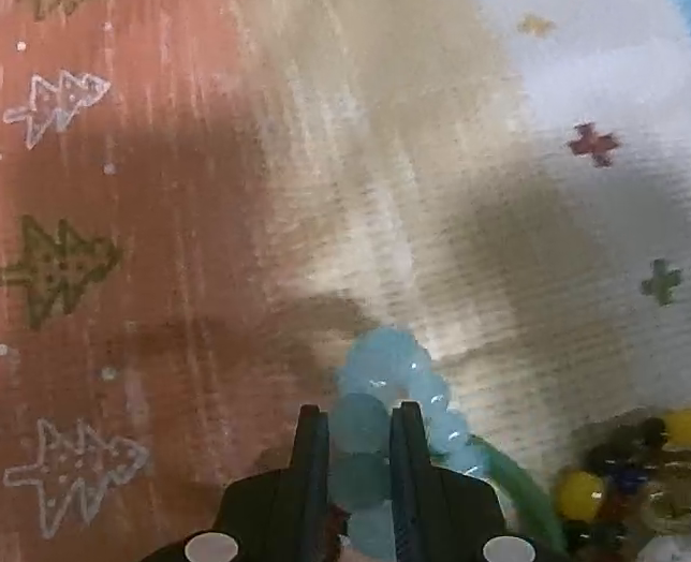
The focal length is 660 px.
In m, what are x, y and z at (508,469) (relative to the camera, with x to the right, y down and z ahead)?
(0.046, 0.053, 0.177)

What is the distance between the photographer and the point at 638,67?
0.790ft

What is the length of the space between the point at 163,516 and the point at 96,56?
0.169m

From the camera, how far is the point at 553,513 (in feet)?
0.562

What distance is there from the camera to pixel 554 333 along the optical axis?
0.637 feet

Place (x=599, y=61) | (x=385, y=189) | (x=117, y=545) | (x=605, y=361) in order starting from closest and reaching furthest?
1. (x=117, y=545)
2. (x=605, y=361)
3. (x=385, y=189)
4. (x=599, y=61)

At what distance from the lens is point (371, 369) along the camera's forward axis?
134 millimetres

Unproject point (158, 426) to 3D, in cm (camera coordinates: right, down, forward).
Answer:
(-5.2, 4.1, 17.7)

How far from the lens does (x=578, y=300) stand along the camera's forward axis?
19.9 centimetres

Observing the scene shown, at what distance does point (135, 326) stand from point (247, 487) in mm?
106

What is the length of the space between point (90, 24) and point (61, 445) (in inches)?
6.50

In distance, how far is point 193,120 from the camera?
22.1 cm

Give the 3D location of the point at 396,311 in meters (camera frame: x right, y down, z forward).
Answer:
(0.015, 0.009, 0.196)

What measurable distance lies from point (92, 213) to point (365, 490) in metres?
0.135

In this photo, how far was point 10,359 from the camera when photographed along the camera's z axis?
0.592 feet

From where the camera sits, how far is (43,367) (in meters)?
0.180

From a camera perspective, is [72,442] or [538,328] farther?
[538,328]

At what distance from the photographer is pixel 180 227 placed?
0.669 feet

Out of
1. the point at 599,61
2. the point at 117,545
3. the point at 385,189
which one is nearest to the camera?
the point at 117,545

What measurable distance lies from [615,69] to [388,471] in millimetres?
197

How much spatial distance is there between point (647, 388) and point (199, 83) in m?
0.184

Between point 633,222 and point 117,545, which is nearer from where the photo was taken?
point 117,545

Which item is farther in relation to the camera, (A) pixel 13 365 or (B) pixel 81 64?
(B) pixel 81 64
